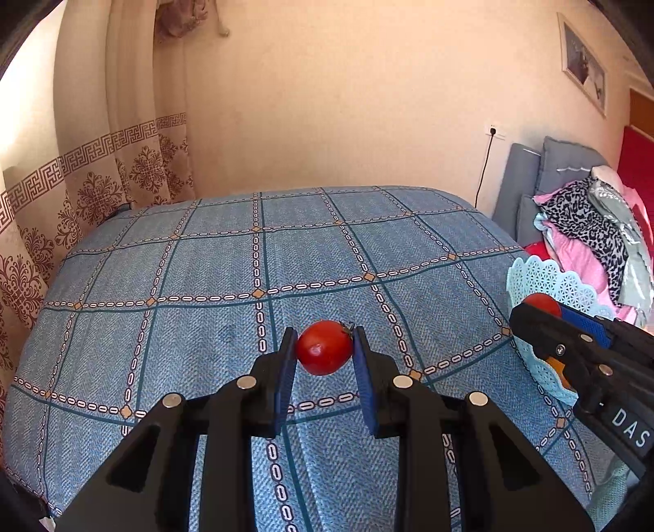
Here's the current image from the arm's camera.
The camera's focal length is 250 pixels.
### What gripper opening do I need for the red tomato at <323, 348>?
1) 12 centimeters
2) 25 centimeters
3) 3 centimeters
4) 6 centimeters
3) 3 centimeters

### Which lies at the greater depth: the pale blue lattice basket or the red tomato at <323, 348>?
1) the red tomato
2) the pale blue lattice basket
2) the pale blue lattice basket

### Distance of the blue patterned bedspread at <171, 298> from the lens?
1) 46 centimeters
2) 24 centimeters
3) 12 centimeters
2) 24 centimeters

